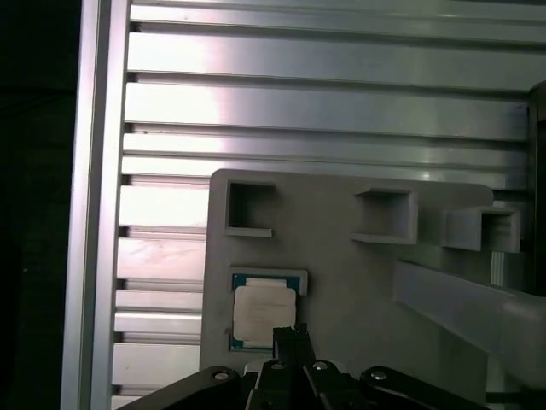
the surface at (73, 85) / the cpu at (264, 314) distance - 113.7 cm.
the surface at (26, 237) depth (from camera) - 107.8 cm.
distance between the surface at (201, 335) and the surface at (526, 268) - 25.6 cm.
